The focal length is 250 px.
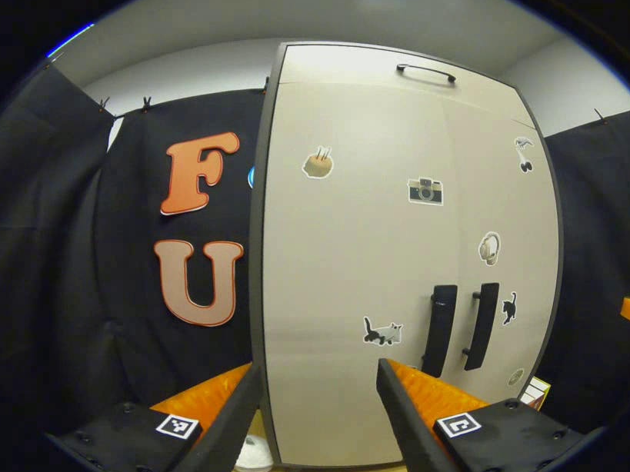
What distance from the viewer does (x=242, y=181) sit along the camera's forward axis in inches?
30.28

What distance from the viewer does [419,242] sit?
291 mm

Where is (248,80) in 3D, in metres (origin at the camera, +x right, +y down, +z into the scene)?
(-0.307, -0.828, 0.897)

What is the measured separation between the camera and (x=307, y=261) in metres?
0.288

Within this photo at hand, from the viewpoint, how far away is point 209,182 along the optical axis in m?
0.775

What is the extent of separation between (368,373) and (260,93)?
1139mm

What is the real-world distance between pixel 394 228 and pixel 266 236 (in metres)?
0.156

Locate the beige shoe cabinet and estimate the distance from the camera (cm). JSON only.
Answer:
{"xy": [366, 280], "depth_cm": 28.8}

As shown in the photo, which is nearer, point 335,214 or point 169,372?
point 335,214

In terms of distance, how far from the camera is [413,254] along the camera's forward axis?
29.0cm

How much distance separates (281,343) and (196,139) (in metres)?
0.895

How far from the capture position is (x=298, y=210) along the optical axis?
11.51 inches

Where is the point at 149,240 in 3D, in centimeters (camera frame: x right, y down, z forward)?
(-60.5, 0.9, 75.5)

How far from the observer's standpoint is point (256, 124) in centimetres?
83.6

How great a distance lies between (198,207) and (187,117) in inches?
19.84

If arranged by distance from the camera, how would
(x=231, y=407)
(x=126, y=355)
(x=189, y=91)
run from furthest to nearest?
(x=189, y=91) → (x=126, y=355) → (x=231, y=407)

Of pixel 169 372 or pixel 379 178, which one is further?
pixel 169 372

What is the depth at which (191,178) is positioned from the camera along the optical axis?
77.8cm
